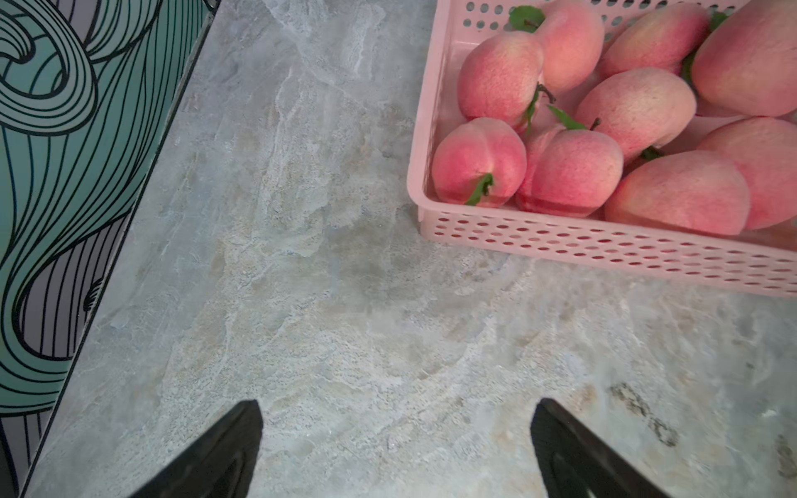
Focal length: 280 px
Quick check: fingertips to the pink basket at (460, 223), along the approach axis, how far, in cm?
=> 14.2 cm
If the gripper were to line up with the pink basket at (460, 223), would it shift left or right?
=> right
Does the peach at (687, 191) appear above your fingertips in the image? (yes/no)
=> yes
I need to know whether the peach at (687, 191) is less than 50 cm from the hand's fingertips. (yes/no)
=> yes
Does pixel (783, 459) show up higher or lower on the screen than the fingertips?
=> lower
